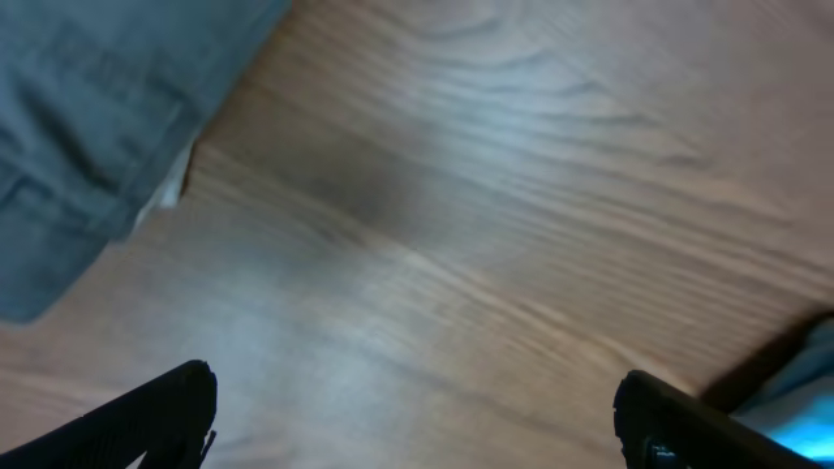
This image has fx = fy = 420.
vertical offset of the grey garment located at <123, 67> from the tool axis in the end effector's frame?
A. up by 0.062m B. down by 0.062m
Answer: A.
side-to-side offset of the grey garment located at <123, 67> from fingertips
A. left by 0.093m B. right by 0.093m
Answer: A.
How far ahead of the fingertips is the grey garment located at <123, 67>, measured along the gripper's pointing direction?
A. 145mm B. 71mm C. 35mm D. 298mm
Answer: B.
